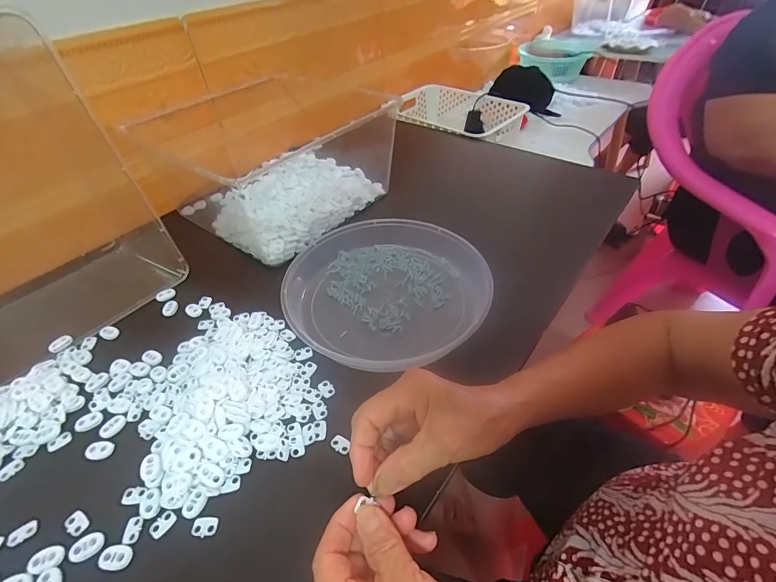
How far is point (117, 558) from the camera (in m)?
0.28
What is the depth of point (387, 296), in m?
0.43
